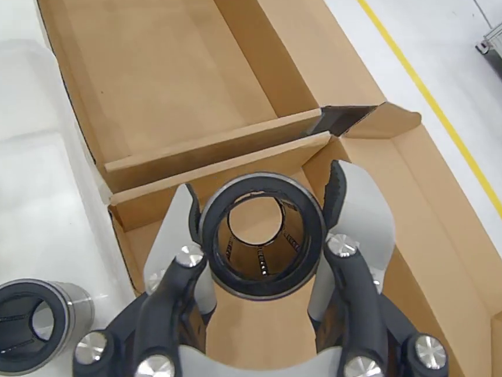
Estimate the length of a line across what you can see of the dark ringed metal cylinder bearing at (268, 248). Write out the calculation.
True size ≈ 5.1 cm
Opposite edges: (241, 176), (286, 296)
Size in the image = √((286 - 241)² + (296 - 176)²) = 128 px
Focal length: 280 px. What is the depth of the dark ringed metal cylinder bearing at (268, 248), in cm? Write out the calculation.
Distance = focal length × true size / size in the image = 280 × 5.1 / 128 = 11.2 cm
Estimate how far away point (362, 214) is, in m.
0.098
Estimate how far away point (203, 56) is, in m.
0.345
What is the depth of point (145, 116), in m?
0.290
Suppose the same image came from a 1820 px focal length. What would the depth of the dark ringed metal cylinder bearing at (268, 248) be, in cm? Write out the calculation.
Distance = focal length × true size / size in the image = 1820 × 5.1 / 128 = 72.5 cm
